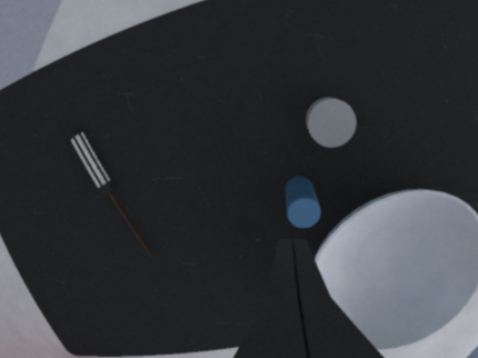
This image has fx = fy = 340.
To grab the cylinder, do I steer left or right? Right.
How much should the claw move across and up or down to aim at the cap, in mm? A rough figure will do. Right 40 mm; up 42 mm.
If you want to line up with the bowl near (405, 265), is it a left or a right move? Right.
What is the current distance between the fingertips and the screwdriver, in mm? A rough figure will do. Around 238 mm.
